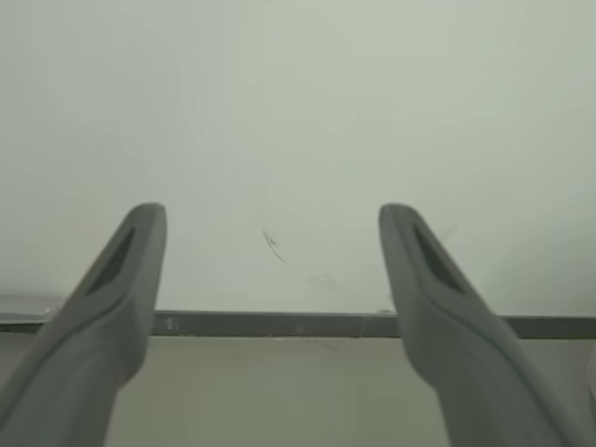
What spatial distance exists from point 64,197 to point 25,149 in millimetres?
84

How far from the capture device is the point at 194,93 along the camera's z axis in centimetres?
69.8

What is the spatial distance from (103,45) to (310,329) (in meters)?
0.534

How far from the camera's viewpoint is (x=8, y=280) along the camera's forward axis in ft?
2.668

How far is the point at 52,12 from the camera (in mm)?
631

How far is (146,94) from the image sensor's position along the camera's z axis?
0.694m

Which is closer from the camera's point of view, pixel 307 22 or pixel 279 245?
pixel 307 22

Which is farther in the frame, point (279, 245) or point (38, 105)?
point (279, 245)

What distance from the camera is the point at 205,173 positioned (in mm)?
759

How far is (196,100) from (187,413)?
421 millimetres

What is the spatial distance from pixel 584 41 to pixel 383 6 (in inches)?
10.96

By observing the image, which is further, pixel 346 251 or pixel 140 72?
pixel 346 251

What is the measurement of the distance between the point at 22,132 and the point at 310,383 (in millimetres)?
535

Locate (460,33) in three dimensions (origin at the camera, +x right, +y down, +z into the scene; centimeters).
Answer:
(21.2, -24.5, 68.2)

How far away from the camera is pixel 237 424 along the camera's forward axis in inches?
29.82

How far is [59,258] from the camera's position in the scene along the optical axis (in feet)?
2.640

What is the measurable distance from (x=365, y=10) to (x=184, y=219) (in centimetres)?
38.7

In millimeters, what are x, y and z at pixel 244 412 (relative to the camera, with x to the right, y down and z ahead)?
(-72, 254, 774)

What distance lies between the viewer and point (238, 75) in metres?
0.690

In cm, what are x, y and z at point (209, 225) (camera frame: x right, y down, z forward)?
(-12.9, 0.3, 80.1)

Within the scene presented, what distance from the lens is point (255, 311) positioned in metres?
0.888
